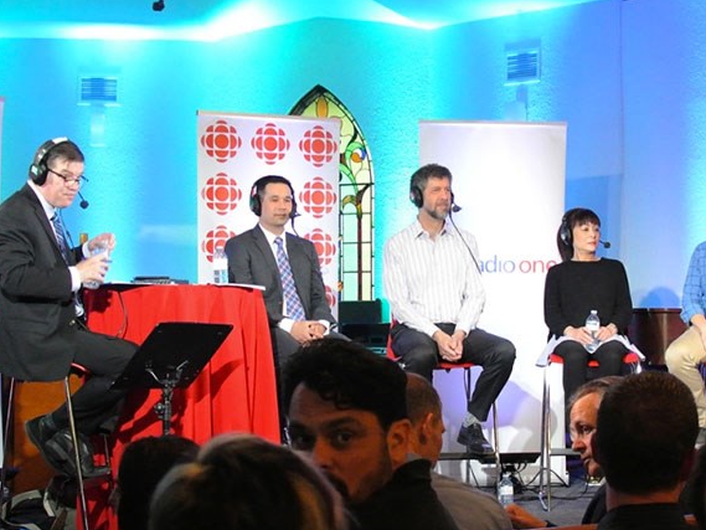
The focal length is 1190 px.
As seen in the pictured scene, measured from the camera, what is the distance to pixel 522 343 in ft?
22.2

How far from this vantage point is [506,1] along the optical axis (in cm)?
897

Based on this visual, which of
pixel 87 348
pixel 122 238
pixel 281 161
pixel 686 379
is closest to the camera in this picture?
pixel 87 348

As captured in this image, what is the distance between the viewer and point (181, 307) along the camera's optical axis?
17.2ft

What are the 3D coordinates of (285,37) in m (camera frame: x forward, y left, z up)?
(9.95, 0.56, 1.90)

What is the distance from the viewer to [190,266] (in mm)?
9790

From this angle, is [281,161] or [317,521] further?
[281,161]

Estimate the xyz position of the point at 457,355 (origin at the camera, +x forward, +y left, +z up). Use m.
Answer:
(6.08, -0.54, -0.47)

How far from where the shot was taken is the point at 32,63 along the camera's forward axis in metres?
9.94

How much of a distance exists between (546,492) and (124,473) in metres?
4.28

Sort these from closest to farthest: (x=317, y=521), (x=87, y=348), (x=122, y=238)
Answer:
(x=317, y=521), (x=87, y=348), (x=122, y=238)

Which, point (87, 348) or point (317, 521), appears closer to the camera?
point (317, 521)

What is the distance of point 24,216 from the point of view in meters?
4.90

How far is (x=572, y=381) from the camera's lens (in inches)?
241

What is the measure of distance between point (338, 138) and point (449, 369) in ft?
6.68

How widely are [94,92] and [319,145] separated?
315 centimetres

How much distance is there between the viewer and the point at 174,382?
4.90 m

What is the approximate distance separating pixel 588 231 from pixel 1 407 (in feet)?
10.9

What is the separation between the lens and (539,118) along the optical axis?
8.87 metres

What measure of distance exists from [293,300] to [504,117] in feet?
11.1

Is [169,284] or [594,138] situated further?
[594,138]

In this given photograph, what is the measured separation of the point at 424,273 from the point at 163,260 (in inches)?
151

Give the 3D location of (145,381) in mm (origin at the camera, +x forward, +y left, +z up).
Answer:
(4920, 856, -482)
